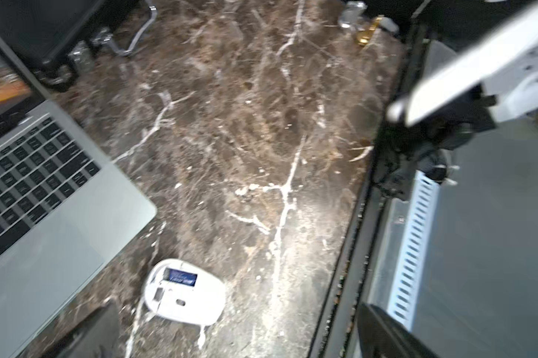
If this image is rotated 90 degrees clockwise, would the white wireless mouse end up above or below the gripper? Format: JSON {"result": "above"}
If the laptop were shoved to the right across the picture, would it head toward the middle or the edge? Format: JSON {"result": "the middle"}
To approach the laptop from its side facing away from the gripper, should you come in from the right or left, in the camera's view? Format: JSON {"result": "left"}
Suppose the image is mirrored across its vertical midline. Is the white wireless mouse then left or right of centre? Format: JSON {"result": "right"}
